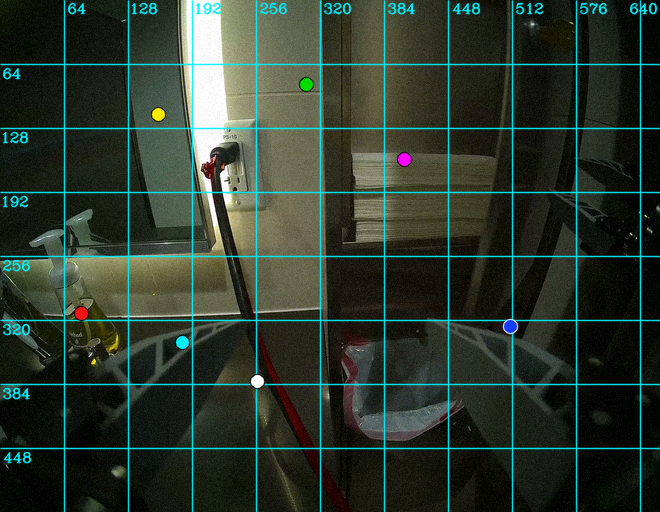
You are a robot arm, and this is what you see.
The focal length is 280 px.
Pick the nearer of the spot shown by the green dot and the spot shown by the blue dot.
the spot shown by the green dot

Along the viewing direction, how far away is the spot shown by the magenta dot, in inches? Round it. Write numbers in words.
fifteen inches

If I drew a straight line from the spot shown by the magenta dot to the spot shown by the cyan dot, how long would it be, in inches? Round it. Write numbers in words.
fourteen inches

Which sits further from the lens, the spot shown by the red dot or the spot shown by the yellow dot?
the spot shown by the red dot

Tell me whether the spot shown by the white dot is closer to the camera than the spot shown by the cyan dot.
nope

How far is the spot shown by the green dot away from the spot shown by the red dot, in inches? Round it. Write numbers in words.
seventeen inches

